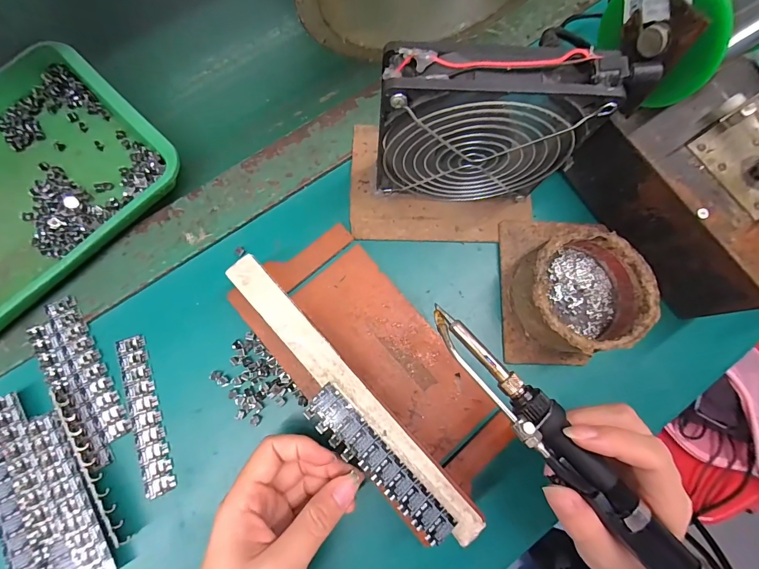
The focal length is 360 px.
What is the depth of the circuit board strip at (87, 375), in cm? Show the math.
Opposite edges: (55, 301), (121, 436)
True span ≈ 10.5 cm
Span in the image = √((121 - 55)² + (436 - 301)²) = 150 px
Distance from the camera = focal length · true span / span in the image = 360 · 10.5 / 150 = 25.2 cm
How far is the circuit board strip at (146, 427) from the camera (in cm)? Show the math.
Opposite edges: (127, 338), (162, 495)
True span ≈ 11.2 cm
Span in the image = √((162 - 127)² + (495 - 338)²) = 161 px
Distance from the camera = focal length · true span / span in the image = 360 · 11.2 / 161 = 25.0 cm
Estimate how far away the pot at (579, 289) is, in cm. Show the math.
Opposite edges: (502, 292), (659, 292)
True span ≈ 11.2 cm
Span in the image = 659 - 502 = 157 px
Distance from the camera = focal length · true span / span in the image = 360 · 11.2 / 157 = 25.7 cm
